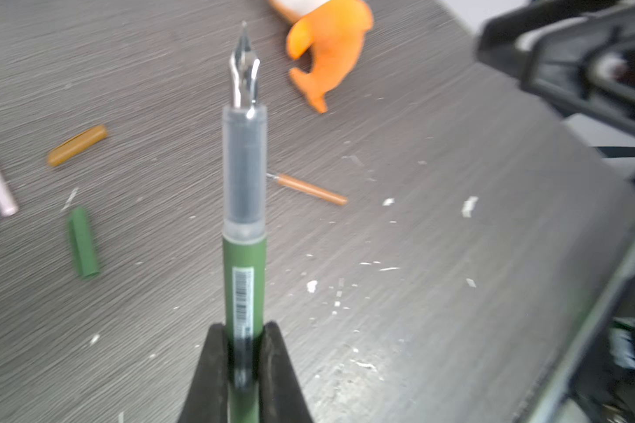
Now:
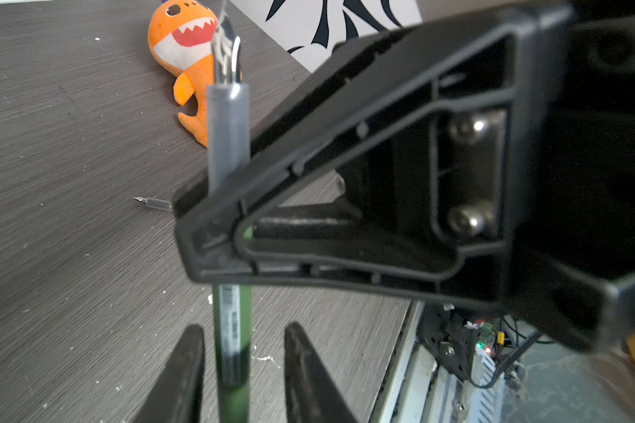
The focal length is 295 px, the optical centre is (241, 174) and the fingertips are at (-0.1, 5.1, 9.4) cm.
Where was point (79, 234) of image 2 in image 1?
[186, 195]
